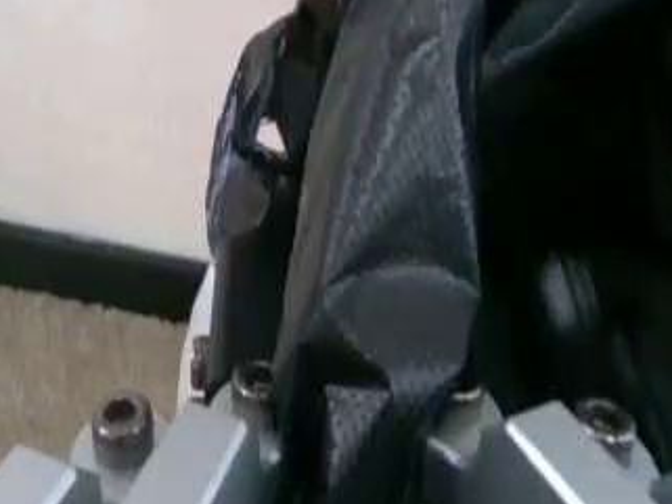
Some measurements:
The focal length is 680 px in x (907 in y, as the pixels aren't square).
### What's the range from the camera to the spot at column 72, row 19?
Approx. 442 millimetres

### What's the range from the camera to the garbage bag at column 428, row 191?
Approx. 94 millimetres

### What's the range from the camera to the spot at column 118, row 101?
Approx. 479 millimetres

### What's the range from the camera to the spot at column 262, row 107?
Approx. 140 millimetres

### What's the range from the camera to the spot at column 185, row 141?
Approx. 503 millimetres

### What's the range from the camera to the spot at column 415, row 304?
Approx. 93 millimetres

